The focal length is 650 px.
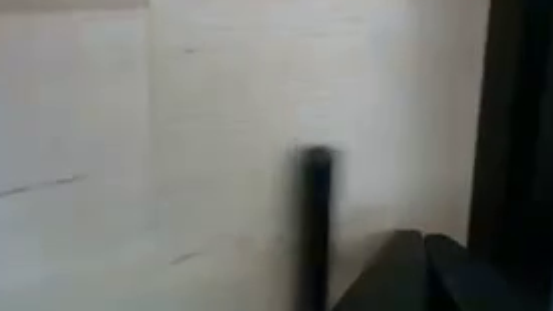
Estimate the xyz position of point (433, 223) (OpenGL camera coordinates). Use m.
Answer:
(0.028, -0.012, -0.113)

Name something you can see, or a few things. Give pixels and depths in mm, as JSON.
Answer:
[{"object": "thin dark handle", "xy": [318, 293], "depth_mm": 105}, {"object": "thin dark stick", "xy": [318, 235], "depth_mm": 102}]

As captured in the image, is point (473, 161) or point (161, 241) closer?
point (161, 241)

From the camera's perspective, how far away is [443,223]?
114 millimetres

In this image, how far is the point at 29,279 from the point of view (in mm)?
83

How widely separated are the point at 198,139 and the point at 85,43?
0.061 ft

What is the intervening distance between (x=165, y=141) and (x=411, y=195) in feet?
0.14

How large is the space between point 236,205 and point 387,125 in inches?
1.07

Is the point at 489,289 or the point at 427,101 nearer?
the point at 489,289

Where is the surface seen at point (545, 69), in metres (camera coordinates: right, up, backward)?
(0.043, 0.014, -0.099)

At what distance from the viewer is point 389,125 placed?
0.335ft

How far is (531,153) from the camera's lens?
10.6 centimetres

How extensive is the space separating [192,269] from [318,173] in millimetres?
23

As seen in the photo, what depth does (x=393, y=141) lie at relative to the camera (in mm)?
104

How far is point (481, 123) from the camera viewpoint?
111mm

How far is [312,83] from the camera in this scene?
0.308 feet

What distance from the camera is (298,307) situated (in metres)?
0.10

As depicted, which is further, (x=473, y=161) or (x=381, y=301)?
(x=473, y=161)
